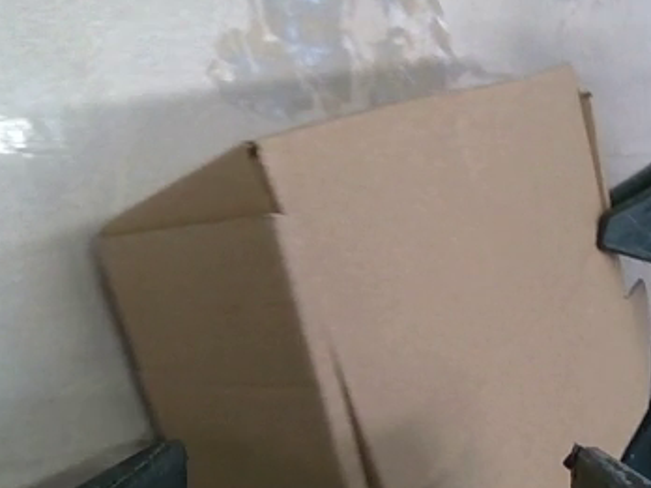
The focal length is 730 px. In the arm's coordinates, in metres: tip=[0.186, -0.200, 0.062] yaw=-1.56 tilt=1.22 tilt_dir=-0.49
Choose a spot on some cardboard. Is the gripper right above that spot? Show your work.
Cardboard: pixel (380, 324)
Where the gripper would land: (375, 461)
Error right in the image ≈ -0.003 m
Error up in the image ≈ 0.028 m
Image right, in the arm's axes = (cos(yaw), sin(yaw)) = (cos(-1.56), sin(-1.56)) = (0.011, -1.000)
Image up, in the arm's axes = (-sin(yaw), cos(yaw)) = (1.000, 0.011)
Move = error right × image right + error up × image up = -0.003 × (0.011, -1.000) + 0.028 × (1.000, 0.011) = (0.028, 0.003) m
New position = tip + move = (0.186, -0.200) + (0.028, 0.003) = (0.214, -0.197) m
Length of the move = √(0.028² + 0.003²) = 0.028 m
Lined up (within 0.02 m)? 0.028 ≥ 0.02, so no
